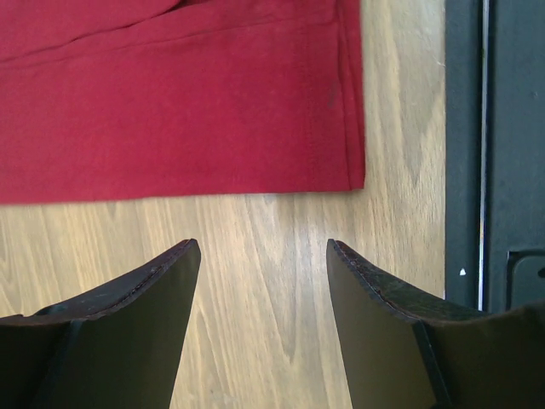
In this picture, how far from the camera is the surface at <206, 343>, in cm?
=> It's roughly 26.8 cm from the lens.
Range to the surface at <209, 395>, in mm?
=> 278 mm from the camera.
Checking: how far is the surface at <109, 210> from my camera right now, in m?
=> Estimated at 0.269 m.
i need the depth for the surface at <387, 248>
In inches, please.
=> Approximately 8.3 in.
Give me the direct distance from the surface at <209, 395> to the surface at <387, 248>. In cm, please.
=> 19.5 cm or so.
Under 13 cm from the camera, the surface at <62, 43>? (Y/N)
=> N
